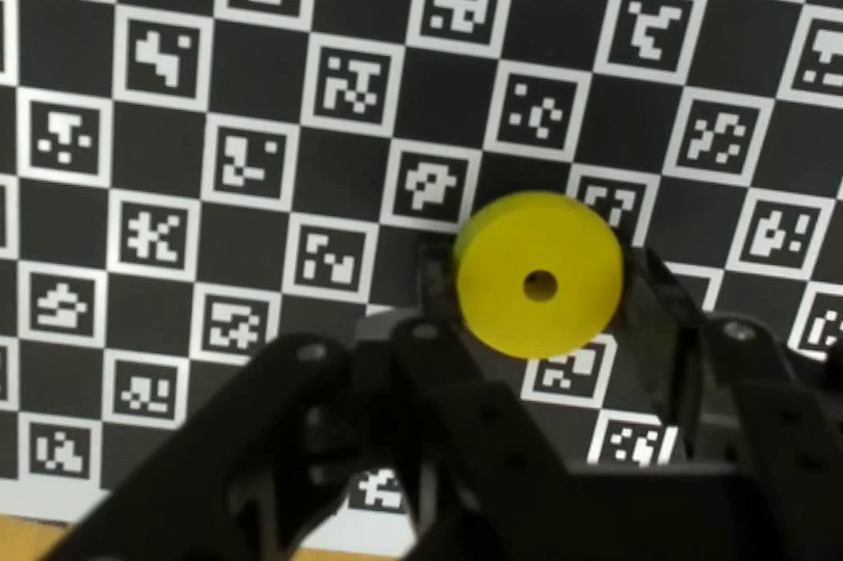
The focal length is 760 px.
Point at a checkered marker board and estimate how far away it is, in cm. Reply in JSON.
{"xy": [162, 55], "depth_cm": 15.8}
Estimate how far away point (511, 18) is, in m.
0.16
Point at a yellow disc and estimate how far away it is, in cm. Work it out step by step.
Pixel: (536, 252)
Edge pixels: (531, 192), (548, 357)
Size in pixels = sqrt((548 - 531)^2 + (357 - 192)^2) = 166 px
Real size ≈ 3.6 cm
Distance = focal length * real size / size in pixels = 760 * 3.6 / 166 = 16.5 cm
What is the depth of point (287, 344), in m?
0.12
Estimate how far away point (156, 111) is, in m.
0.16
